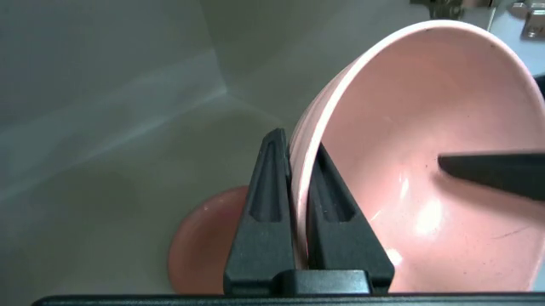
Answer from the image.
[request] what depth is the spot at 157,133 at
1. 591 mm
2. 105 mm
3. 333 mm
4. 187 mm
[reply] 1
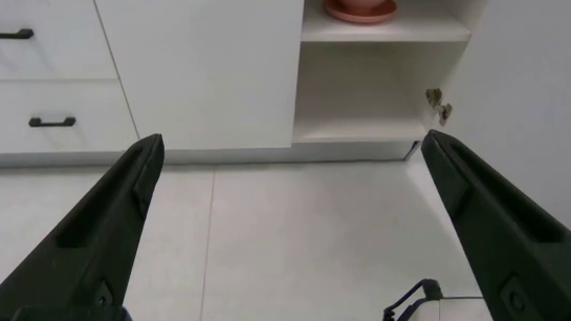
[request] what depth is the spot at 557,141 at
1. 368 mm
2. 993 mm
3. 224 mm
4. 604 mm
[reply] 4
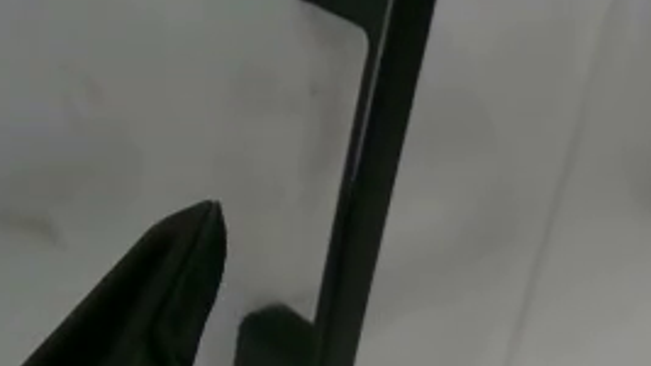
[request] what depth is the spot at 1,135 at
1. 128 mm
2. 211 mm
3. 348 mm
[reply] 1
